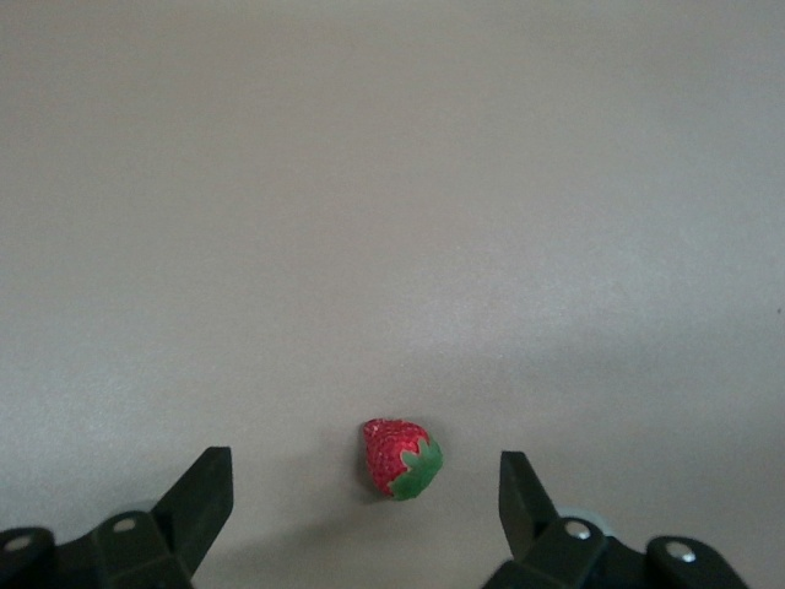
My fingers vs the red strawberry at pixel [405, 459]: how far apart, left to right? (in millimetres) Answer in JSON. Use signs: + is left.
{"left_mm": -14}

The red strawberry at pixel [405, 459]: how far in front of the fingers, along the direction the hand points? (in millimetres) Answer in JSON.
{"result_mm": 26}

